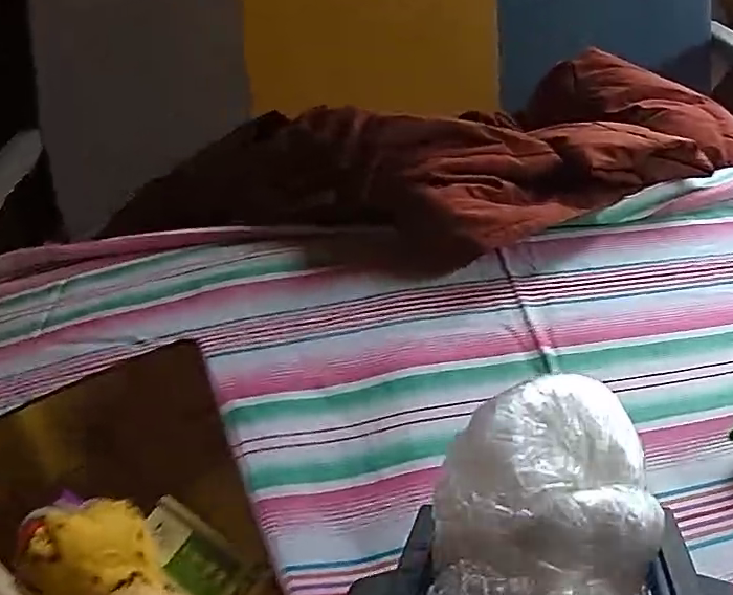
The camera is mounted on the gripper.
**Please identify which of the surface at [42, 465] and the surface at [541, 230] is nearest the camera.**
the surface at [42, 465]

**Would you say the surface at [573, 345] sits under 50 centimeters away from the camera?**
yes

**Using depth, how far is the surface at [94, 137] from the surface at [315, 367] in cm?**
about 80.3 centimeters

